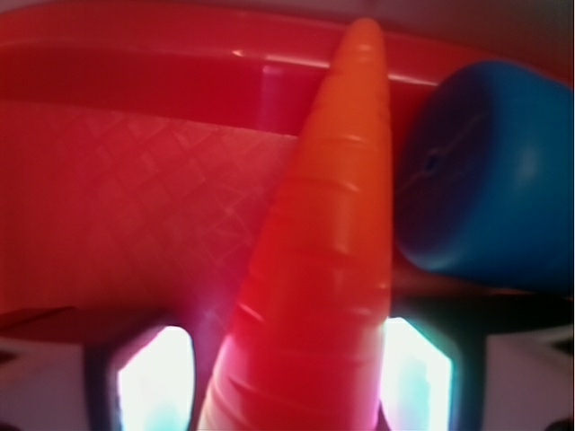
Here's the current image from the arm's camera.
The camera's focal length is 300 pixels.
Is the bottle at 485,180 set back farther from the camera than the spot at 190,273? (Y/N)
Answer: N
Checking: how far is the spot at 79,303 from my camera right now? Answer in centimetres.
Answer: 7.9 cm
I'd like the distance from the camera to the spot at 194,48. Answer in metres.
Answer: 0.067 m
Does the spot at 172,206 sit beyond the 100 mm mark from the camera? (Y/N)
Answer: N
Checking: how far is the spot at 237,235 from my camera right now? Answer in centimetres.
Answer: 7.8 cm
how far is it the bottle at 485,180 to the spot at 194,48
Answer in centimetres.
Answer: 6.8 cm
